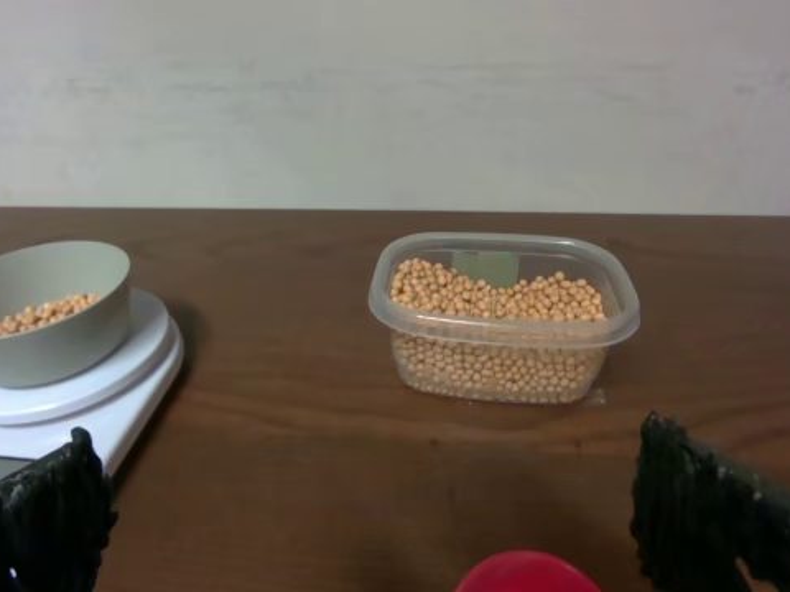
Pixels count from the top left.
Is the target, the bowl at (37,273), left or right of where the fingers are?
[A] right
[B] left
B
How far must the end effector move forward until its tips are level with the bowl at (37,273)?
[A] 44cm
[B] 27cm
B
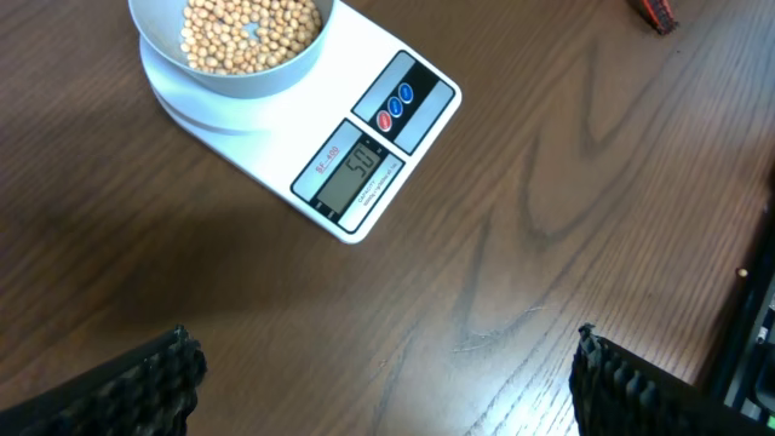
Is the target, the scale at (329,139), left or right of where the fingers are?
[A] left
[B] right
A
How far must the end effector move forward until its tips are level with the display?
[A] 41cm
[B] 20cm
B
